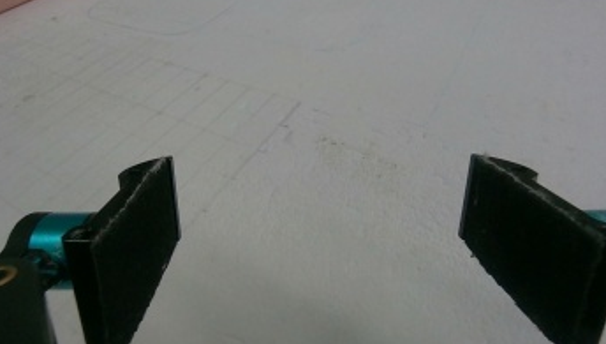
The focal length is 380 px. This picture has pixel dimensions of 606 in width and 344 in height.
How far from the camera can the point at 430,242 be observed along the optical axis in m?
0.168

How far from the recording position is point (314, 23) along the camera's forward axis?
1.025 ft

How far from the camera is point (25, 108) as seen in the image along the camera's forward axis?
0.256m

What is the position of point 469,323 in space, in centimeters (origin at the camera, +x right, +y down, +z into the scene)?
(6.1, 5.5, 14.5)

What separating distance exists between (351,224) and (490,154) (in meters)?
0.086

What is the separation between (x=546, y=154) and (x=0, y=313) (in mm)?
225

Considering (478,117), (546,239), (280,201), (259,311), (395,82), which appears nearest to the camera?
(546,239)

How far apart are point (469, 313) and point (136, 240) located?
0.410ft

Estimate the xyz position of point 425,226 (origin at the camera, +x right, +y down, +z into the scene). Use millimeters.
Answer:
(54, 24, 174)

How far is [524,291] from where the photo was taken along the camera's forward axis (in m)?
0.082

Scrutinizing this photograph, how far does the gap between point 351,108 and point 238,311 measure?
13.6 cm

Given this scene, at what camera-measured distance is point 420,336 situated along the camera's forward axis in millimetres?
142

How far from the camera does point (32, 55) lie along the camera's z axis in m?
0.312

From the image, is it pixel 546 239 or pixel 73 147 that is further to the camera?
pixel 73 147

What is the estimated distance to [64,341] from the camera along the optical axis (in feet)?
0.478

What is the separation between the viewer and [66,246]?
61 mm

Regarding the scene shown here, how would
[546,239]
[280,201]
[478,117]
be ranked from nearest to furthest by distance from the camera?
1. [546,239]
2. [280,201]
3. [478,117]

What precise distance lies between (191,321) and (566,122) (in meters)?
0.217

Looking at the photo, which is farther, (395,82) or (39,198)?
(395,82)

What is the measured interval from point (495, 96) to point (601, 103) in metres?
0.055

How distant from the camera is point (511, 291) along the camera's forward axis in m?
0.086

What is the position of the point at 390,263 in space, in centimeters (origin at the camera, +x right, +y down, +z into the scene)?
(3.6, 3.8, 16.2)
